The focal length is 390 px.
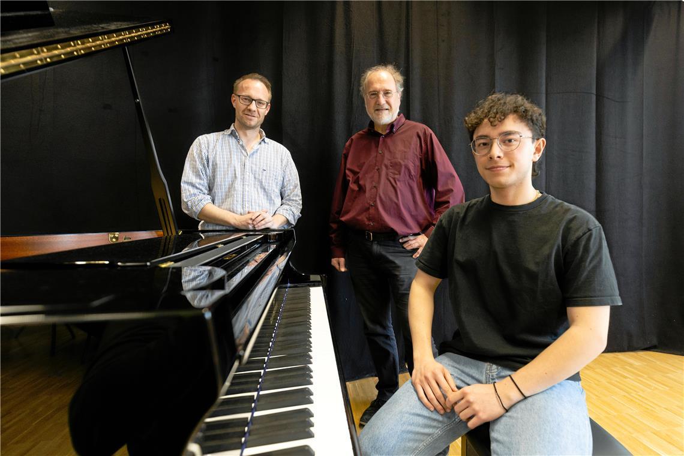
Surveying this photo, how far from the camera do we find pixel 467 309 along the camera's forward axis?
1166 mm

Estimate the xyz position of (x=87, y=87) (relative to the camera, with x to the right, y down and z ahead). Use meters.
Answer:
(-1.45, -0.80, 2.21)

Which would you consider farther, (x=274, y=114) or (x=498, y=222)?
(x=274, y=114)

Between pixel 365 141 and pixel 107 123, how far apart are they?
1489 millimetres

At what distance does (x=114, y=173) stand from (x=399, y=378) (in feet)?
7.03

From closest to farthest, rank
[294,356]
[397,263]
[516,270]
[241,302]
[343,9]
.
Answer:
[241,302] < [294,356] < [516,270] < [397,263] < [343,9]

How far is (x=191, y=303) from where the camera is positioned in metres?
0.46

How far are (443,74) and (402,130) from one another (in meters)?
0.69

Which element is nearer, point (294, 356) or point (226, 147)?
point (294, 356)

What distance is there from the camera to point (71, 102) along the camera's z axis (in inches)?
86.0

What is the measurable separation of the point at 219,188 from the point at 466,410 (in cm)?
160

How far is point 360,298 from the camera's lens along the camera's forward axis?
2213 millimetres

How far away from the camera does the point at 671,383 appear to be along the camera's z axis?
240 cm

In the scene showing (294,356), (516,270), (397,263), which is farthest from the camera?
(397,263)

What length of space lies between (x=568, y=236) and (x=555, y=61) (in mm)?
2267

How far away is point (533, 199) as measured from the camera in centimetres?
117

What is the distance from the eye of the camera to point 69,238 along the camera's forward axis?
1.67 m

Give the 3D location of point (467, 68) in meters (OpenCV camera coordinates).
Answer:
(0.84, -1.07, 2.61)

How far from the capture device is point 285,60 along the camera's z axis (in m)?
2.41

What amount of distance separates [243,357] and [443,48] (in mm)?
2594

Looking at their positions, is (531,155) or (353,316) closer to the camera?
(531,155)

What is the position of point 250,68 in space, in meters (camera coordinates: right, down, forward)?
(-0.57, -1.00, 2.45)

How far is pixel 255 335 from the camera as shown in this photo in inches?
23.7
